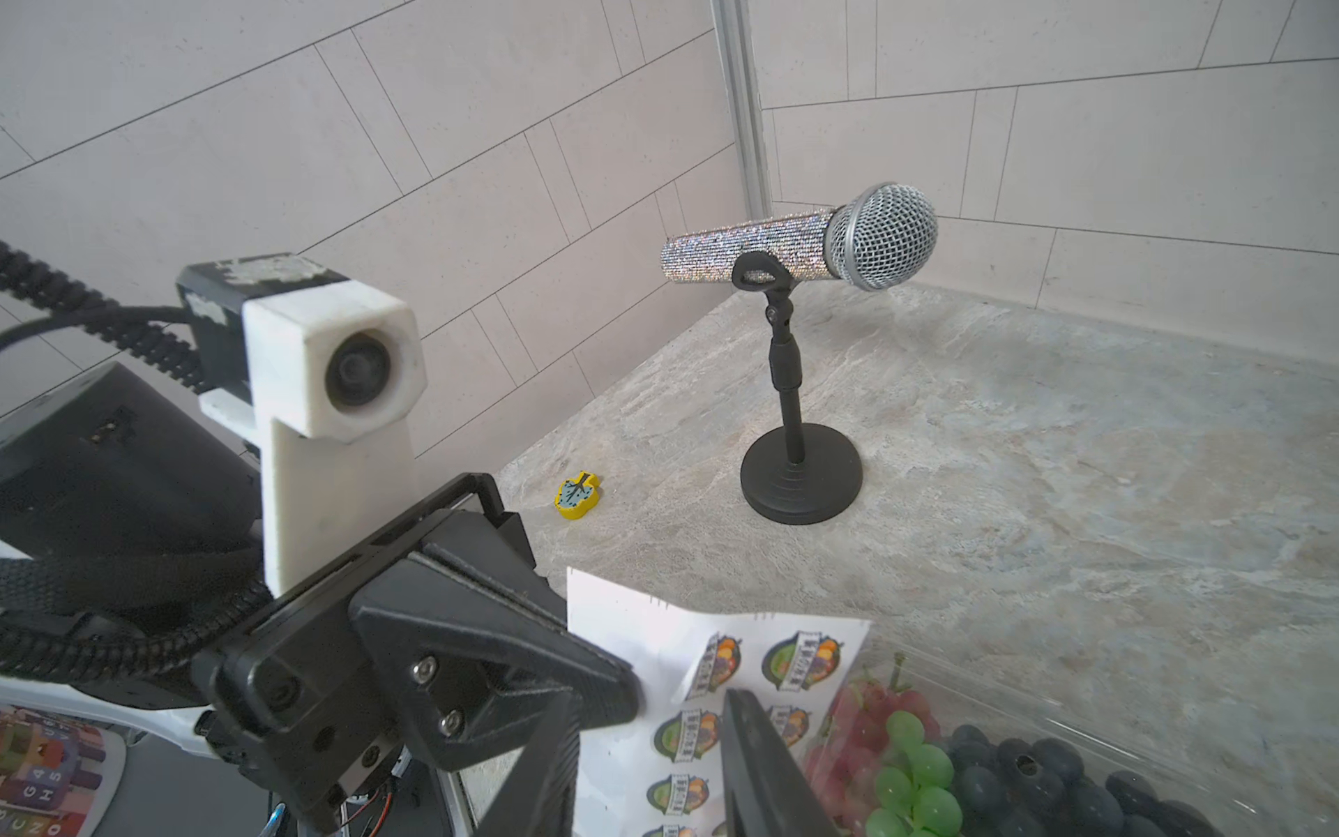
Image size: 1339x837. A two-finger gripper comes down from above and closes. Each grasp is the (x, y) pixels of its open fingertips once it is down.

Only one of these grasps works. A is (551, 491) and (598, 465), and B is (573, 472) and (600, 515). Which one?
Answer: B

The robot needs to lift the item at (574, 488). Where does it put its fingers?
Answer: [[553, 517], [608, 477]]

